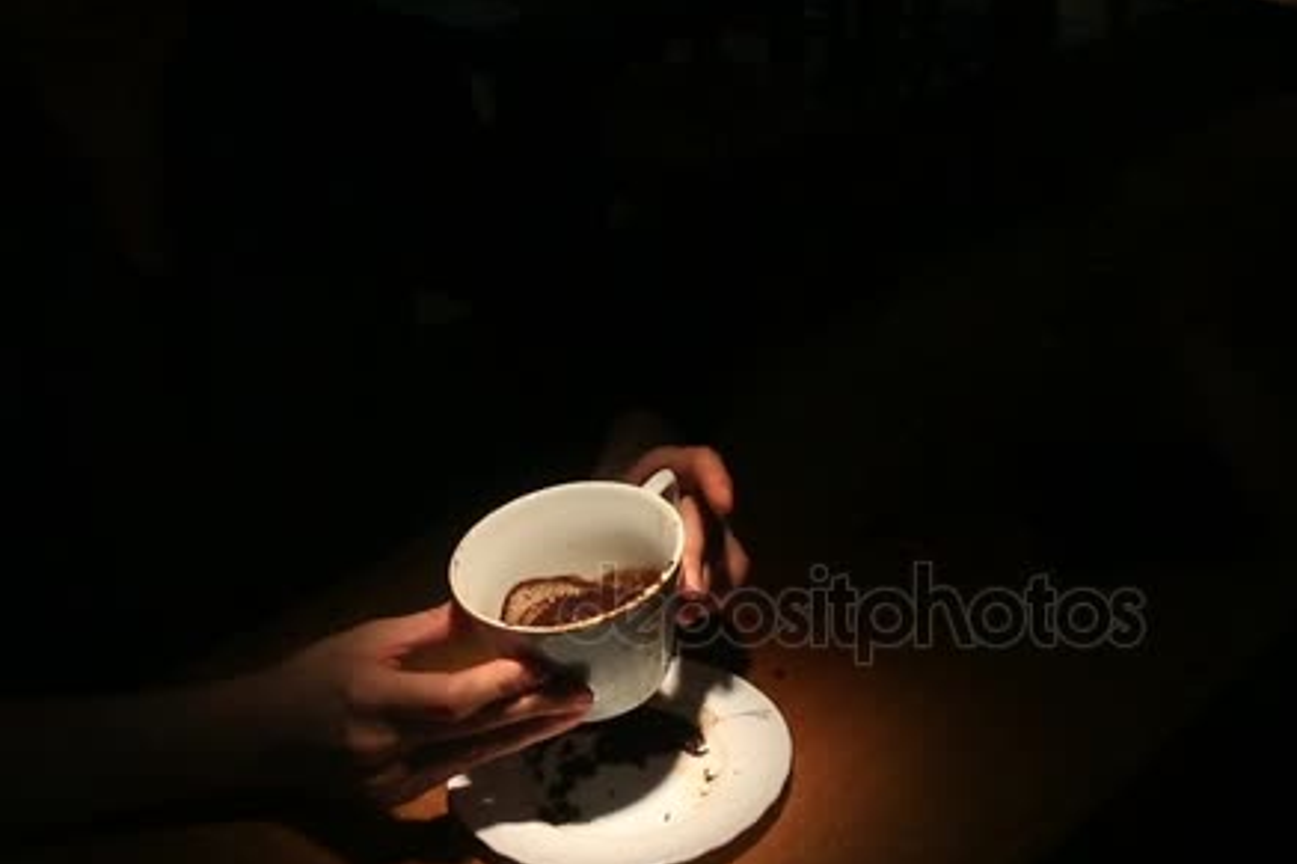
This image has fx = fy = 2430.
**The white coffee cup is how far from the camera in centimeters? Answer in JSON.**
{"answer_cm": 103.6}

**The spot at pixel [138, 34] is how far from the camera in centimeters? Answer in JSON.**
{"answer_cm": 124.7}

**The white saucer is how far from the camera in centimeters? Answer in JSON.**
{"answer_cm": 103.1}

**The spot at pixel [46, 46] is how far from the camera in centimeters? Answer in JSON.**
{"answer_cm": 119.6}

**The spot at pixel [440, 746] is how far from the camera in centimeters? Answer in JSON.**
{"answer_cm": 100.2}

**The spot at pixel [983, 746] is how far from the camera in centimeters? Answer in JSON.**
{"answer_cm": 106.1}

**Estimate, in the real 3D scene, the distance from the white coffee cup seen at [589, 553] to the white saucer seen at [633, 791]. Use centimeters. Answer in JSON.**
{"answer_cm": 10.2}

**What's the as-the-crow-flies distance from the spot at pixel [440, 746] to the spot at pixel [983, 746] in centimeters? Answer in JSON.**
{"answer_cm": 23.5}

